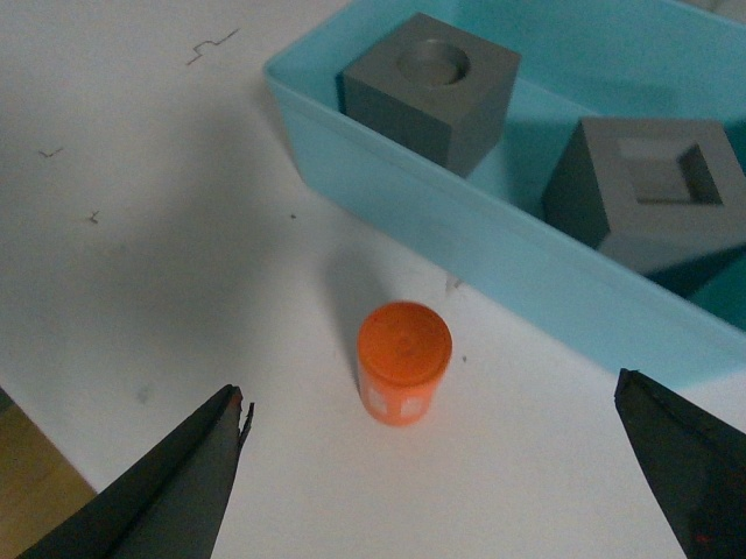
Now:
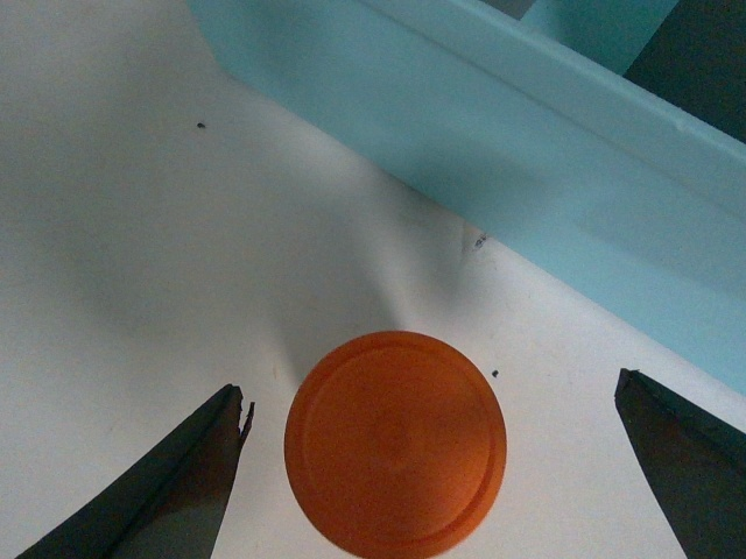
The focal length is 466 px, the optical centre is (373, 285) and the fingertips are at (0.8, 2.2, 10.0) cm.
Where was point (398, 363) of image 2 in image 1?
[408, 315]
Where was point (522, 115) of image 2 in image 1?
[467, 214]
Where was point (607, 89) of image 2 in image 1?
[503, 208]
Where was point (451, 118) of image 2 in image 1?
[435, 215]
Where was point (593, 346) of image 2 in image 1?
[529, 347]
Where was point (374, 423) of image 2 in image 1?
[396, 337]
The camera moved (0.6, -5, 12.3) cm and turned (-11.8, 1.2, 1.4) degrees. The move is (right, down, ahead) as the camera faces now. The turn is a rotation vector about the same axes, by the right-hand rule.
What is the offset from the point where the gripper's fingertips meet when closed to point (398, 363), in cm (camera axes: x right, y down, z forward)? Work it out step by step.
Same point in image 1: (408, 315)
Lens distortion: small
Corrected for the turn = (408, 315) rotated by (11.8, -1.2, -1.4) degrees = (398, 218)
Shift in y = 218 − 363 = -145 px
Pixels from centre = 218 − 285 = -67 px
Depth = (focal length × move down − pixels from centre × move ahead) / shift = (466 × (-5) − (-67) × 12.3) / (-145) = (-2330 − (-824.1)) / (-145) = -1505.9 / (-145) = 10.4 cm
Right of the camera = (x − centre x) × depth / focal length = (398 − 373) × 10.4 / 466 = 0.6 cm
Down from the camera = (y − centre y) × depth / focal length = (363 − 285) × 10.4 / 466 = 1.7 cm
Offset = (right, down, depth) − fingertips = (0.6, 1.7, 10.4) − (0.8, 2.2, 10.0) = (-0.2, -0.5, 0.4) cm
Between the fingers? maybe
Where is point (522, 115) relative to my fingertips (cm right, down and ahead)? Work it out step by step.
Same point in image 1: (467, 214)
Lens distortion: small
Corrected for the turn = (467, 214) rotated by (11.8, -1.2, -1.4) degrees = (459, 109)
Shift in x = 459 − 522 = -63 px
Pixels from centre = 459 − 373 = 86 px
Depth = (focal length × move right − pixels from centre × move ahead) / shift = (466 × 0.6 − 86 × 12.3) / (-63) = (279.6 − 1057.8) / (-63) = -778.2 / (-63) = 12.4 cm
Right of the camera = (x − centre x) × depth / focal length = (522 − 373) × 12.4 / 466 = 4.0 cm
Down from the camera = (y − centre y) × depth / focal length = (115 − 285) × 12.4 / 466 = -4.5 cm
Offset = (right, down, depth) − fingertips = (4.0, -4.5, 12.4) − (0.8, 2.2, 10.0) = (3.2, -6.7, 2.4) cm
Between the fingers? no
